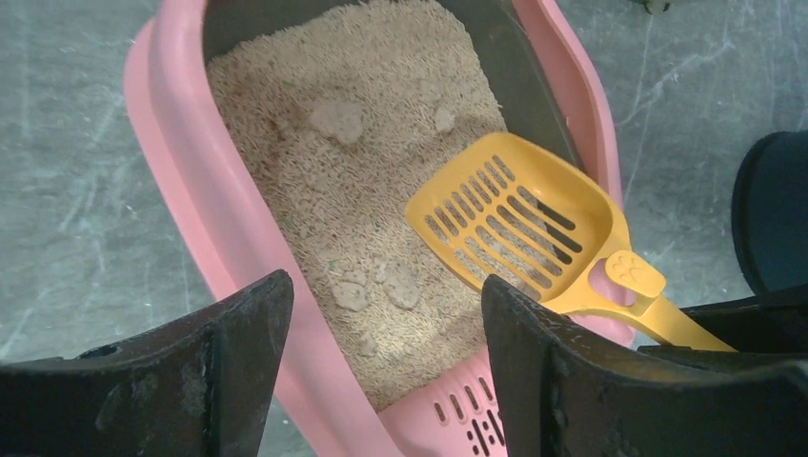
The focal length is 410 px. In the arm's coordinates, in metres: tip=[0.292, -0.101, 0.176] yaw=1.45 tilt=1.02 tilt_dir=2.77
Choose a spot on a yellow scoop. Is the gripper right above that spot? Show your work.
Yellow scoop: at (515, 218)
Spot straight below the gripper: (315, 271)
Error right in the image ≈ 0.111 m
Error up in the image ≈ 0.035 m
Image right, in the arm's axes = (cos(yaw), sin(yaw)) = (cos(1.45), sin(1.45)) = (0.121, 0.993)
Image up, in the arm's axes = (-sin(yaw), cos(yaw)) = (-0.993, 0.121)
Move = error right × image right + error up × image up = 0.111 × (0.121, 0.993) + 0.035 × (-0.993, 0.121) = (-0.021, 0.114) m
Goal = tip + move = (0.292, -0.101) + (-0.021, 0.114) = (0.271, 0.013) m
Distance to move = √((-0.021)² + 0.114²) = 0.116 m
Lined up (within 0.02 m)? 0.116 ≥ 0.02, so no
